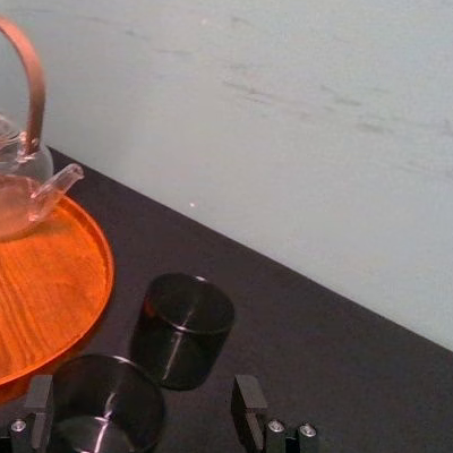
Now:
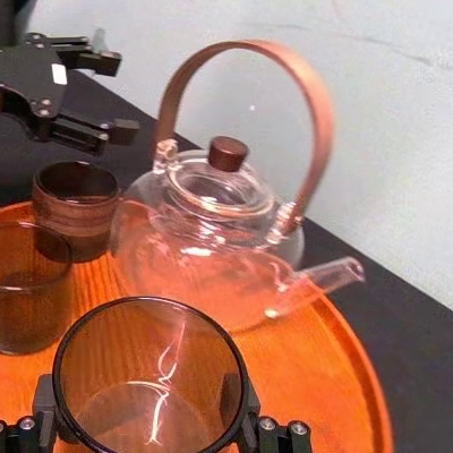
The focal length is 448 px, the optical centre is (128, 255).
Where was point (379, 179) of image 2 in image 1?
[124, 126]
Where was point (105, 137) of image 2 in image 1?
out of view
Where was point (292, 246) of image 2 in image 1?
[39, 164]
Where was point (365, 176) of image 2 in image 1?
[114, 125]
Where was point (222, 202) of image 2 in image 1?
out of view
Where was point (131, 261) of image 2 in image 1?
out of view
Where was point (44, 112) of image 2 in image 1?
out of view
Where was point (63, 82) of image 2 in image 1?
out of view
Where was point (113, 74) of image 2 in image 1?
out of view
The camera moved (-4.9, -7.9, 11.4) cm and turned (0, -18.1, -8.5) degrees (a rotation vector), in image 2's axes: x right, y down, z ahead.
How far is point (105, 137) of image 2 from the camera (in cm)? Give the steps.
Same point in image 1: out of view, so can't triangulate
Estimated depth ≈ 31.3 cm
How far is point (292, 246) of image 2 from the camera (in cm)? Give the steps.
Same point in image 1: (39, 164)
Lens distortion: small
Without the rotation = (39, 164) rotated by (0, 18.1, 8.5) degrees = (196, 163)
Shift in x = 196 − 292 = -96 px
Pixels from centre = 196 − 128 = 68 px
Depth = (focal length × move right − pixels from centre × move ahead) ÷ shift = (448 × (-4.9) − 68 × 11.4) ÷ (-96) = (-2195.2 − 775.2) ÷ (-96) = -2970.4 ÷ (-96) = 30.9 cm
